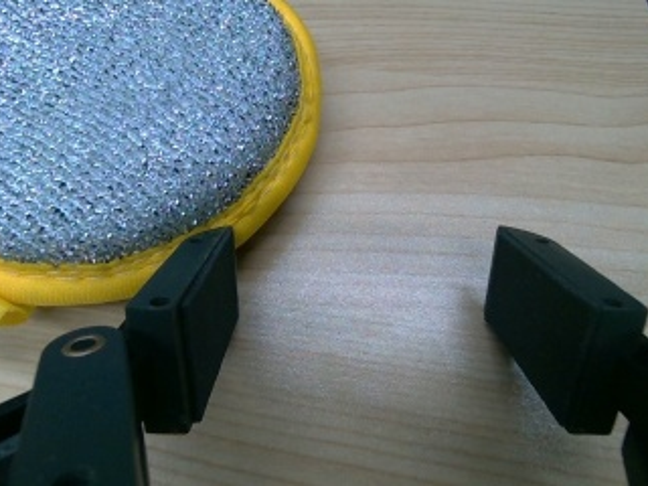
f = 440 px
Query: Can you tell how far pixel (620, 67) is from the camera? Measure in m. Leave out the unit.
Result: 0.148
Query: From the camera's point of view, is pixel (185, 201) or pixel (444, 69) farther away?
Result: pixel (444, 69)
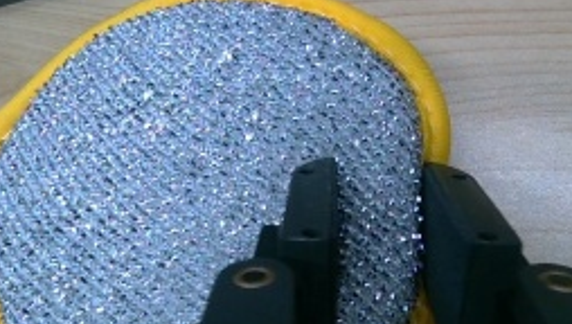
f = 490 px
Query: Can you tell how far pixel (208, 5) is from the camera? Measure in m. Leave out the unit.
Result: 0.119
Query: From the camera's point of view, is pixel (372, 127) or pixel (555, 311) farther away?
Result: pixel (372, 127)
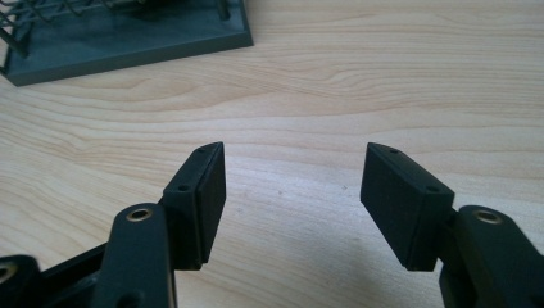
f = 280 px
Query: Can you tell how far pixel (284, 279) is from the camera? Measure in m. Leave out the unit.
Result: 0.125
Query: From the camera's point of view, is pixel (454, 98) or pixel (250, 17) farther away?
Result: pixel (250, 17)
